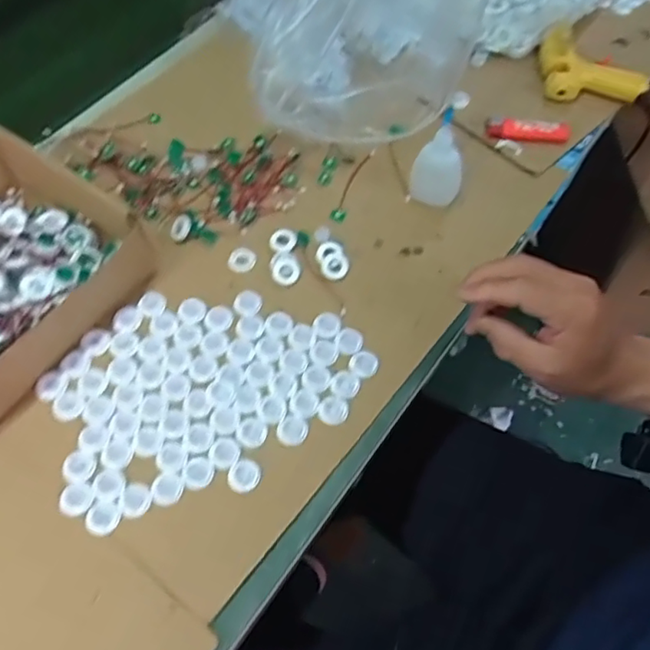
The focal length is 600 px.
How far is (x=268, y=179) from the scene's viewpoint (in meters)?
0.584

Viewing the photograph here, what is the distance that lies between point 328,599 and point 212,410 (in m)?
0.658

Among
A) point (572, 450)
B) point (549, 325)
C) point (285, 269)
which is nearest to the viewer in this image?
point (549, 325)

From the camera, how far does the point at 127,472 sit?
0.448 meters

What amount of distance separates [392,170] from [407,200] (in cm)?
3.6

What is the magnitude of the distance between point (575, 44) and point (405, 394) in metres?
0.456

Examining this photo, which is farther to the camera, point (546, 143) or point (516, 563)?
point (546, 143)

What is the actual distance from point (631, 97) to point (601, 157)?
233 millimetres

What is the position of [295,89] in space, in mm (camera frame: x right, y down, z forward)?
(-26, -215, 557)

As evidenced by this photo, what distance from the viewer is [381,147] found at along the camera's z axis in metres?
0.583

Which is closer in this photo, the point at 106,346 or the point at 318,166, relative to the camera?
the point at 106,346

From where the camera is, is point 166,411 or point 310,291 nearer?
point 166,411

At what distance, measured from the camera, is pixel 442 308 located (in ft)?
1.717

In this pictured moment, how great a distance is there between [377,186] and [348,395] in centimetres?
22.4

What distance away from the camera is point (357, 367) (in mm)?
484

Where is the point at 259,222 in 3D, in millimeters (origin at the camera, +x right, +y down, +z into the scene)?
(-60, -94, 563)

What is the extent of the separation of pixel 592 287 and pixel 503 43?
36.1 centimetres

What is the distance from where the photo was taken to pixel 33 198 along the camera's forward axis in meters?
0.566

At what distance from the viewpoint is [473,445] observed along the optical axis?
24.46 inches

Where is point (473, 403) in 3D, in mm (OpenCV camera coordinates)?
(308, 162, 1227)

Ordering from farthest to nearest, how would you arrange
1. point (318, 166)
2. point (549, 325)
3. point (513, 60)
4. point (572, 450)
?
point (572, 450), point (513, 60), point (318, 166), point (549, 325)

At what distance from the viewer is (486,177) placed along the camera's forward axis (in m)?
0.579

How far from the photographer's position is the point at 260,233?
0.561 m
